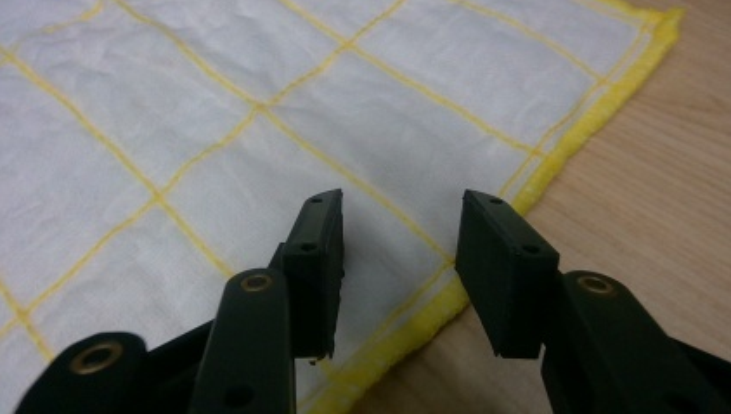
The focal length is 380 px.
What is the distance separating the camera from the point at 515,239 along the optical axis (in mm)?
71

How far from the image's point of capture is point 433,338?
0.10 metres

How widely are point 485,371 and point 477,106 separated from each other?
0.09 meters

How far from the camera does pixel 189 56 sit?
149 millimetres

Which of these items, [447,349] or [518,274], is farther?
[447,349]

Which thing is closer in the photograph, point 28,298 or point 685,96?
point 28,298

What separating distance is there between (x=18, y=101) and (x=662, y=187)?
0.23m

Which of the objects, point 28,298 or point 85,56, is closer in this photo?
point 28,298

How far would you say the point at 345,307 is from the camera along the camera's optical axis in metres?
0.11

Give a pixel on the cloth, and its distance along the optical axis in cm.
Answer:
(213,94), 14.0 cm

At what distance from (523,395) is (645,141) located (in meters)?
0.10

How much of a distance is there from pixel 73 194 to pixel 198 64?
65 mm

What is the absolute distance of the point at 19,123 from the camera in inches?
5.33

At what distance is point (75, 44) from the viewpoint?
0.15 m

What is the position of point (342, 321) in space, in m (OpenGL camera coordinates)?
(-0.007, -0.032, -0.106)

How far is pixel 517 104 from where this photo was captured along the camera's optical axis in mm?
139

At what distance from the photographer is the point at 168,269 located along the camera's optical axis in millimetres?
111

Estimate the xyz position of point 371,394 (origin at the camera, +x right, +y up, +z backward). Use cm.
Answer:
(0.2, -4.9, -9.8)
